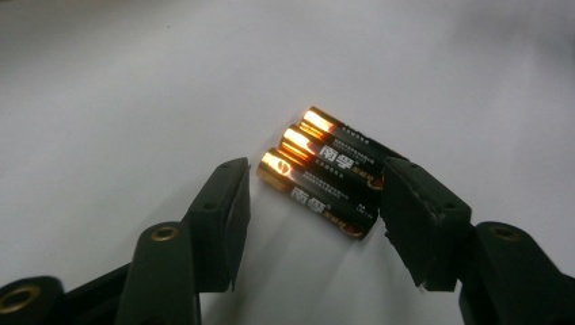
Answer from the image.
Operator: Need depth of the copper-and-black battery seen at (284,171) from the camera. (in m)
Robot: About 0.118 m.
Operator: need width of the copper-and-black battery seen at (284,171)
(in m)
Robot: About 0.013 m.
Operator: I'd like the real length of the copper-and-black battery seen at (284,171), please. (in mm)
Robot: About 50 mm.
